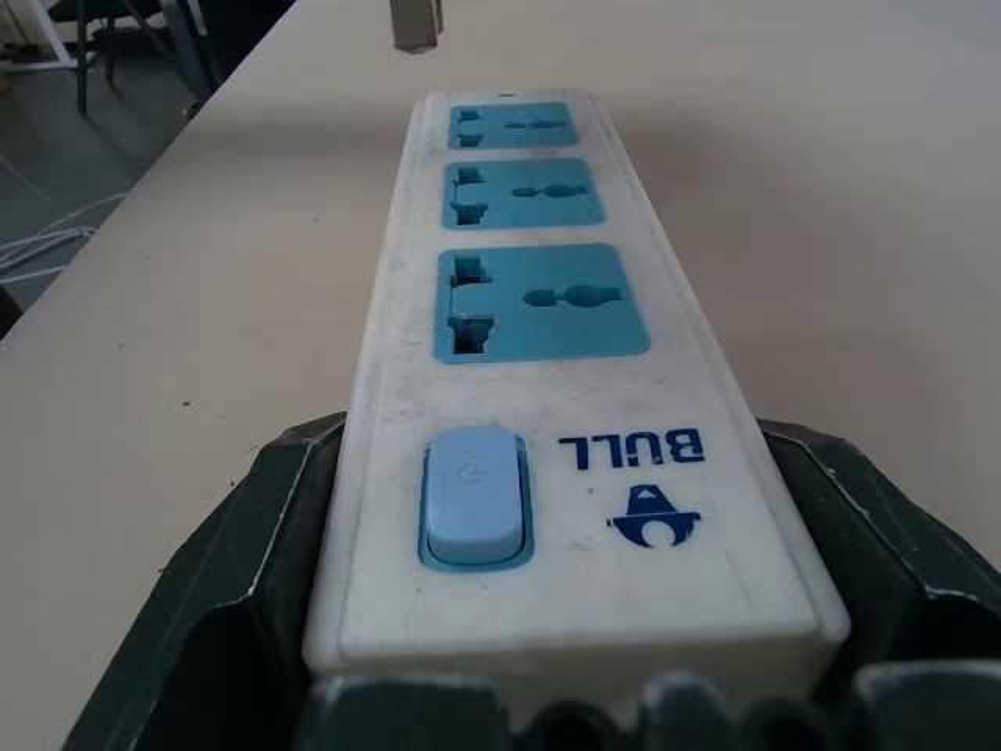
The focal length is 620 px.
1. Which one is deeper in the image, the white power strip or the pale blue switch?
The white power strip.
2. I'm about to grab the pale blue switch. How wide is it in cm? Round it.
1 centimeter.
